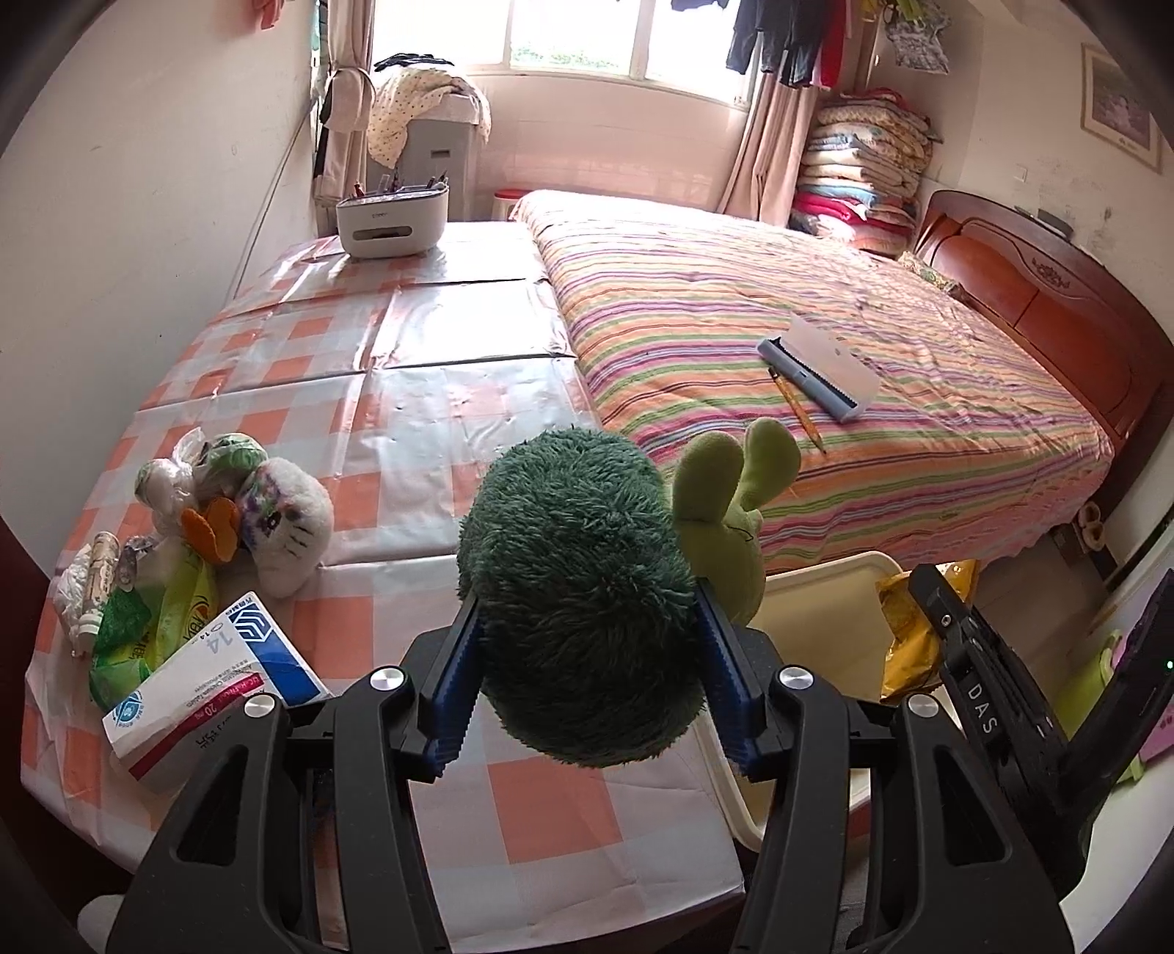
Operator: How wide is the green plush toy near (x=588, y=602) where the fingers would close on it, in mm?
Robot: ~52 mm.
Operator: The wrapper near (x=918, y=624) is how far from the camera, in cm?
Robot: ~17.2 cm.
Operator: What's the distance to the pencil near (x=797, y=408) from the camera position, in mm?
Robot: ~449 mm.
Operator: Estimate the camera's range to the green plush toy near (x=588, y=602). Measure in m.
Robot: ~0.098 m.
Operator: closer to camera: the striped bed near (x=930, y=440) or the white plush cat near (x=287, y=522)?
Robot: The white plush cat.
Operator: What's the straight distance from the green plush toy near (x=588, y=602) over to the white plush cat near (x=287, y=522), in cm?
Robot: ~22.2 cm.
